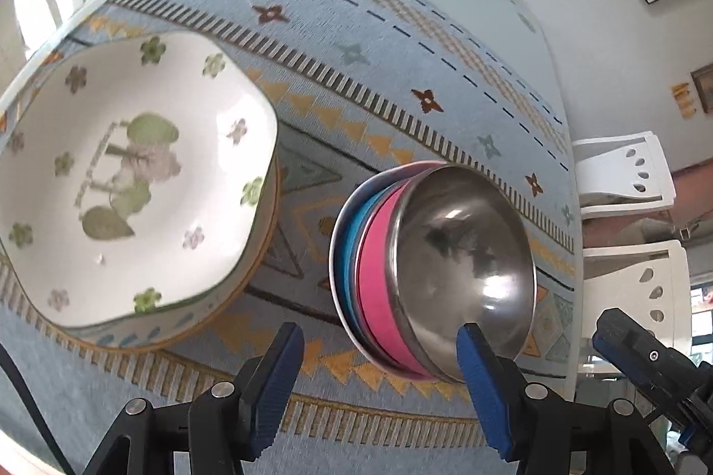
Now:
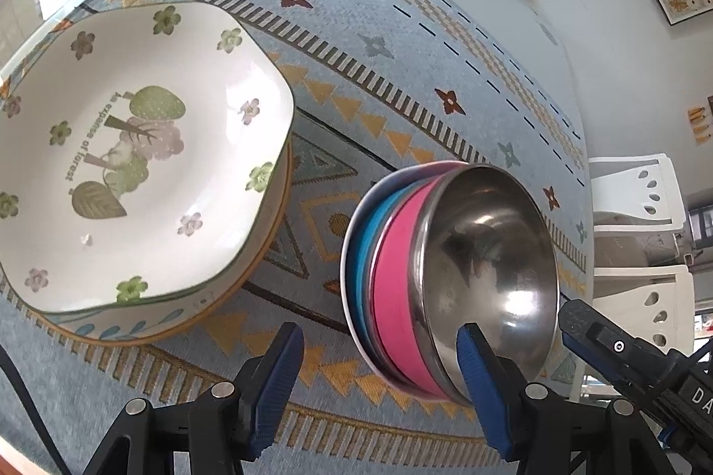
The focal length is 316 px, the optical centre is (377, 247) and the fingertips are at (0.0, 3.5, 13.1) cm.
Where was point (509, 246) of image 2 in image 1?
[484, 236]
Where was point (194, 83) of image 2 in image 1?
[184, 109]
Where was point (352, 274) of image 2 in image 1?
[340, 272]
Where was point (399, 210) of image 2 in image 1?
[377, 211]
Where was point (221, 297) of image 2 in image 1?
[226, 301]
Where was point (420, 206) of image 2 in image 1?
[393, 207]
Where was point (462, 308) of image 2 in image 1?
[446, 295]
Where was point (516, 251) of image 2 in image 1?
[490, 240]
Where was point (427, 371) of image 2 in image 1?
[408, 348]
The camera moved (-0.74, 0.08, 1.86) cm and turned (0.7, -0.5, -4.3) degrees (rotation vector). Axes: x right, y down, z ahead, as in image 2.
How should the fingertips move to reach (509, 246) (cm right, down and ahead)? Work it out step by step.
In image 1: (484, 236)
Lens distortion: too large to triangulate
Depth by eye ≈ 17.8 cm
Right of the camera ≈ 7.9 cm
Down from the camera ≈ -0.1 cm
From the fingertips = (right, down, depth) − fingertips = (7.9, -0.1, 17.8) − (0.0, 3.5, 13.1) = (7.9, -3.6, 4.7) cm
Would closing now pinch that exact spot? no
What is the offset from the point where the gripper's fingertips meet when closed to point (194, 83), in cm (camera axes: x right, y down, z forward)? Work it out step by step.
In image 1: (184, 109)
Lens distortion: too large to triangulate
Depth by eye ≈ 15.1 cm
Right of the camera ≈ -11.2 cm
Down from the camera ≈ -10.1 cm
From the fingertips = (right, down, depth) − fingertips = (-11.2, -10.1, 15.1) − (0.0, 3.5, 13.1) = (-11.2, -13.6, 2.0) cm
Would closing now pinch that exact spot? no
